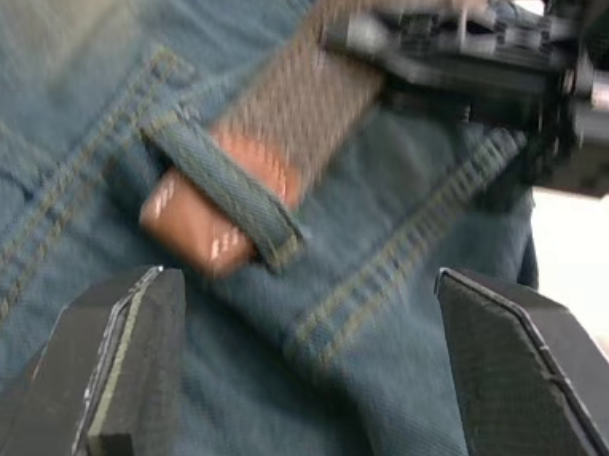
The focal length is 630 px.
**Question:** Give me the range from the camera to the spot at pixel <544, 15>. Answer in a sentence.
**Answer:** It's 19.6cm away.

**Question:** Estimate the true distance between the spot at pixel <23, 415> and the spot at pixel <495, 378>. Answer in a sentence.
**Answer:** I'd say 5.7cm.

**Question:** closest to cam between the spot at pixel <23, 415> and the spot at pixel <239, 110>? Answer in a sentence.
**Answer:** That would be the spot at pixel <23, 415>.

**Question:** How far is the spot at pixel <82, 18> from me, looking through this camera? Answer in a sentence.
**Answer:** It's 20.4cm away.

